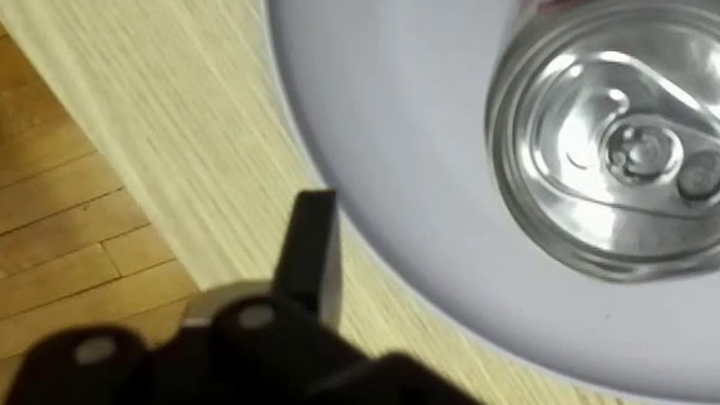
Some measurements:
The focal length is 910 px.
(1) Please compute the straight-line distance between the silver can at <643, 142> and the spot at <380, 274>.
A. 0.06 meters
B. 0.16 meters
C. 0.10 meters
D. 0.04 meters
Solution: B
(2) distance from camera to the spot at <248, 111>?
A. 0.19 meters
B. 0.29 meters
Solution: B
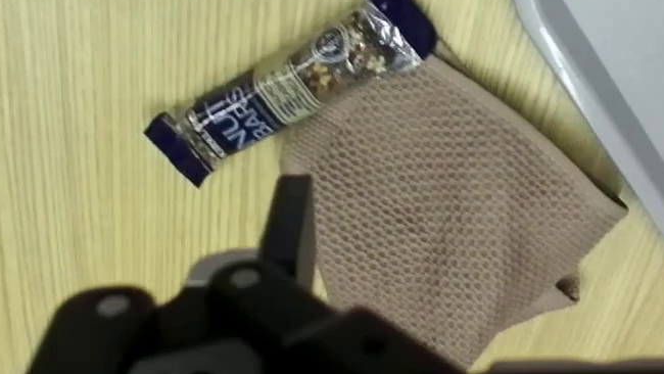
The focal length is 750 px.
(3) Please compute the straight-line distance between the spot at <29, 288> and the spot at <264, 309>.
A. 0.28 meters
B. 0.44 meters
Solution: B
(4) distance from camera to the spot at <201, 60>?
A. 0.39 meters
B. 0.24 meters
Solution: A
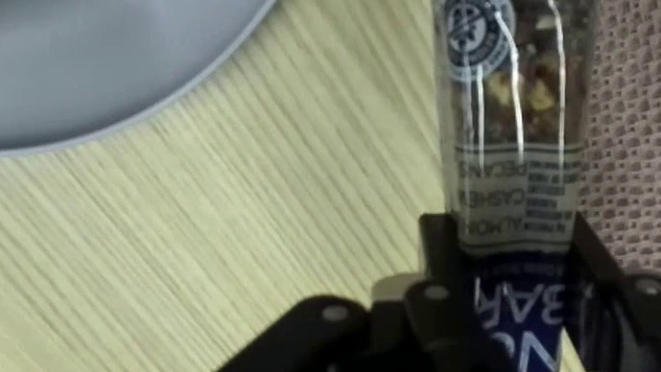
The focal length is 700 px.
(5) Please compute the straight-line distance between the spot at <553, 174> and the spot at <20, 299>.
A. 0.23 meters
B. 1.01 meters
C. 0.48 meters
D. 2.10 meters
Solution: A
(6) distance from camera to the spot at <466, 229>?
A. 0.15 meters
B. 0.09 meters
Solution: A
